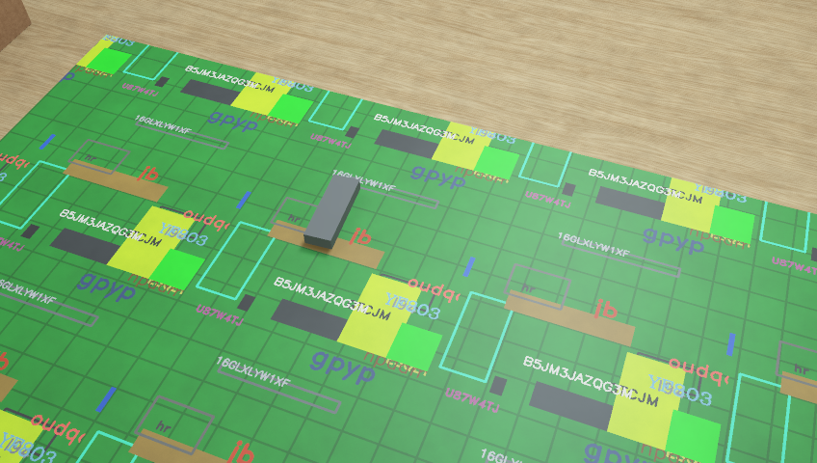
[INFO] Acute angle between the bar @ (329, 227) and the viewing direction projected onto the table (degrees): 18
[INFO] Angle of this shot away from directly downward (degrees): 40
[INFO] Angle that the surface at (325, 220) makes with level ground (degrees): 0
